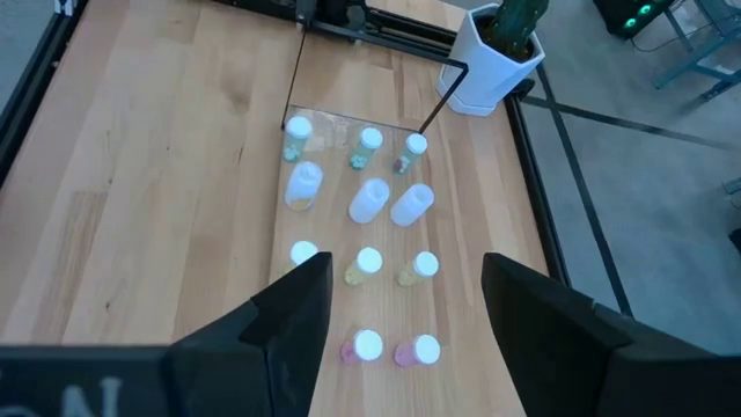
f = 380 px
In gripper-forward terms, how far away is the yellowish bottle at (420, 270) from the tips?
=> 254 mm in the pointing direction.
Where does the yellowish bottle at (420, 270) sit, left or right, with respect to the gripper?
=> From what I can see, right.
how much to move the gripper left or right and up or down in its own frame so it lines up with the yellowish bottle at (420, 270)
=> It's 42 mm right and 148 mm down in the gripper's frame.
